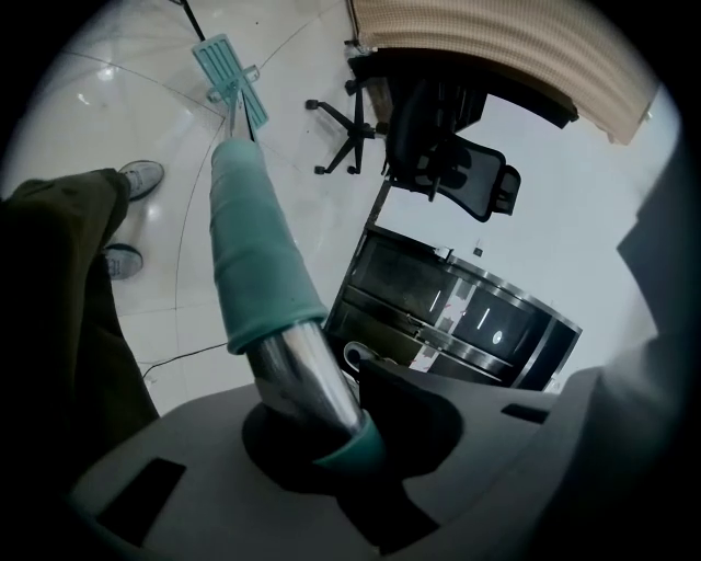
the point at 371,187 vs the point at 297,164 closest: The point at 297,164.
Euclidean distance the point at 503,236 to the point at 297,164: 2.0 metres.
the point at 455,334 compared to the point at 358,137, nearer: The point at 358,137.
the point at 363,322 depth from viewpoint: 2.0 metres.
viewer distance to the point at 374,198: 1.7 metres.
